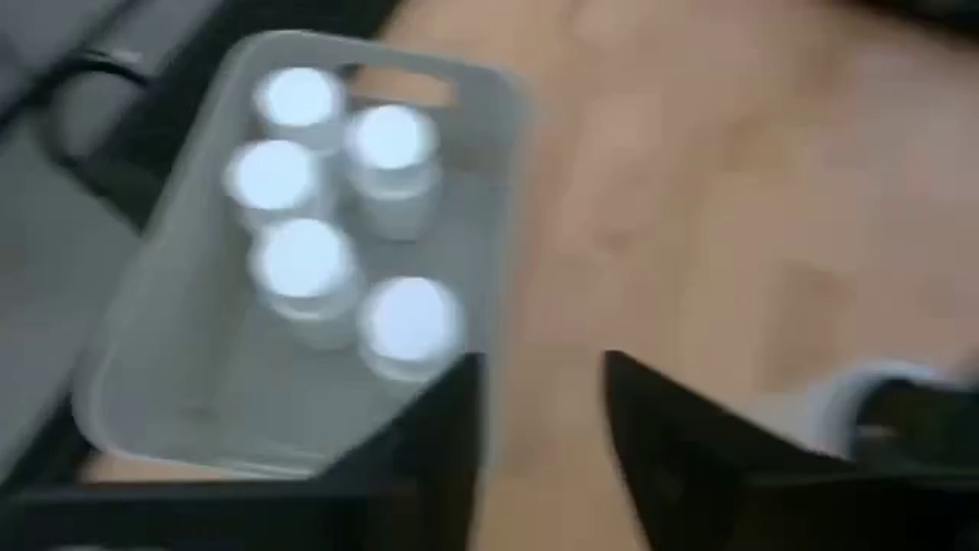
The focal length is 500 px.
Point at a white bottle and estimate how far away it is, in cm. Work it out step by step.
Position in the image: (308, 274)
Edges: (265, 302), (358, 268)
Apparent span = √((358 − 265)² + (302 − 268)²) = 99 px
Actual span ≈ 4.1 cm
Distance = focal length × actual span ÷ apparent span = 500 × 4.1 ÷ 99 = 20.7 cm
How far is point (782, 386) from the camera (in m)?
0.277
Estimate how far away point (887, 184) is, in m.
0.344
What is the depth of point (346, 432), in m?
0.238
